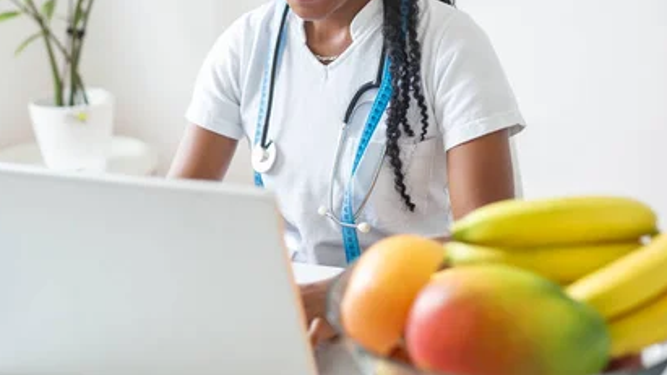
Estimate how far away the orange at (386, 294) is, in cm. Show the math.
Endpoints: (418, 235), (360, 346)
Actual size ~ 8.9 cm
Size in the image = sqrt((418 - 360)**2 + (346 - 235)**2) = 125 px
Focal length ~ 1000 px
Depth = focal length * actual size / size in the image = 1000 * 8.9 / 125 = 71.2 cm
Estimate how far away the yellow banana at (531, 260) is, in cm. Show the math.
Endpoints: (445, 248), (638, 248)
Actual size ~ 14.3 cm
Size in the image = 638 - 445 = 193 px
Depth = focal length * actual size / size in the image = 1000 * 14.3 / 193 = 74.1 cm
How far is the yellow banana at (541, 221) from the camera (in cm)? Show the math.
Endpoints: (452, 227), (656, 216)
Actual size ~ 15.5 cm
Size in the image = sqrt((656 - 452)**2 + (227 - 216)**2) = 204 px
Depth = focal length * actual size / size in the image = 1000 * 15.5 / 204 = 76.0 cm
